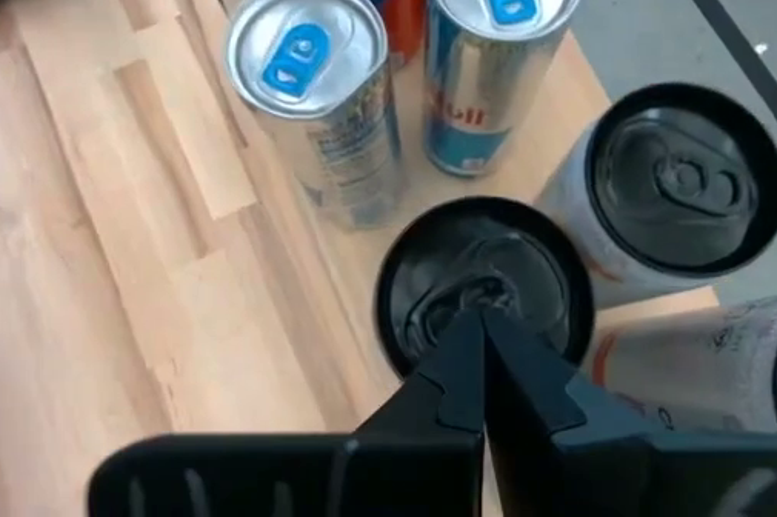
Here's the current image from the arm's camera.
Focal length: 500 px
Width-wise, the black-topped can at (662, 196) comes in at 6.2 cm.
In the real scene, the black-topped can at (662, 196) and the silver can at (306, 42) are separated by 11.7 cm, point to point.
